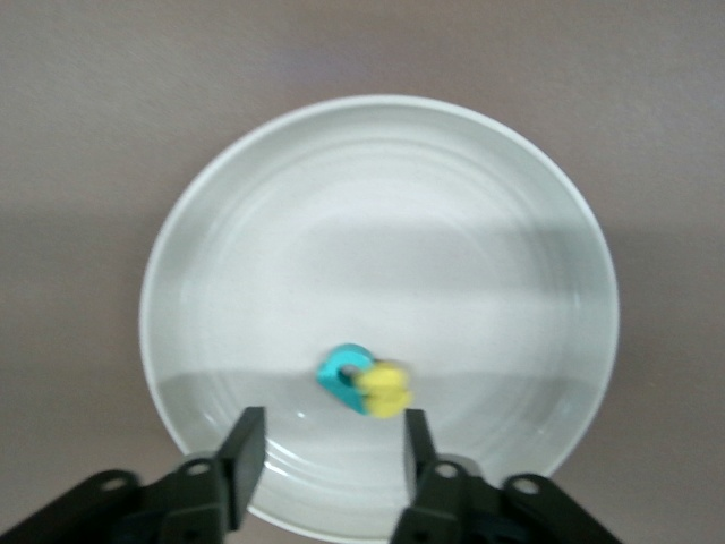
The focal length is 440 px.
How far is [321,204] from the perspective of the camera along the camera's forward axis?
0.615 feet

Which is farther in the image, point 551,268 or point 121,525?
point 551,268

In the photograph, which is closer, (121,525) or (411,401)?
(121,525)

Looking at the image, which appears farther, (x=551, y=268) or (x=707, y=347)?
(x=707, y=347)

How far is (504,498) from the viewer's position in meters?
0.106

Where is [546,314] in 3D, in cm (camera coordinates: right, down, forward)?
(8.1, 1.8, 19.6)

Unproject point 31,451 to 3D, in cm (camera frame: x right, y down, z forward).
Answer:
(-16.6, 8.8, 21.6)

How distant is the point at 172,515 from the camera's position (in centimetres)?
9.5

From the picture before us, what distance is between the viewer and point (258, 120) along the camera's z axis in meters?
0.184

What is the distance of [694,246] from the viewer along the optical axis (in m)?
0.201

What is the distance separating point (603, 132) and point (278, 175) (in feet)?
0.462

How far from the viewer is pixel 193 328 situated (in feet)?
0.629

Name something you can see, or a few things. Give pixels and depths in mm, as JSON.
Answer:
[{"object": "yellow letter", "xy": [387, 390], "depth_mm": 198}]

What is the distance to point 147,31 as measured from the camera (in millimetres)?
175

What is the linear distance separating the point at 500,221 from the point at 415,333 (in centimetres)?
6.3

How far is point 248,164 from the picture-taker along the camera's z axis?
17.1 cm

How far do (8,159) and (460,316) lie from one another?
20.7 centimetres

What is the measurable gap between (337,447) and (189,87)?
0.175m
